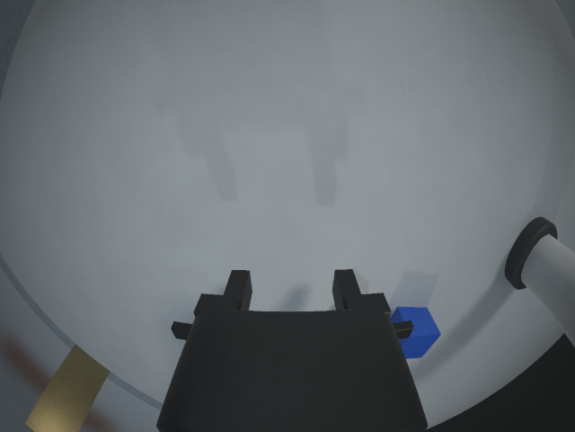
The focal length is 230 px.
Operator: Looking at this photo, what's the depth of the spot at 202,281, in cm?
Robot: 19.6
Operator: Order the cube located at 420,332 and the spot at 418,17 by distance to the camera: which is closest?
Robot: spot at 418,17
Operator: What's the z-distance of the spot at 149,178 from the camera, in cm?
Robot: 15.9
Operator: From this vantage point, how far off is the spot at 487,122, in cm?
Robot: 12.6
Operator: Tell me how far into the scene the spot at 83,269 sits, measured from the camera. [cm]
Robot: 21.0
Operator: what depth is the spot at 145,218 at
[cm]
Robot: 17.4
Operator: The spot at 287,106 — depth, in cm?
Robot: 13.6
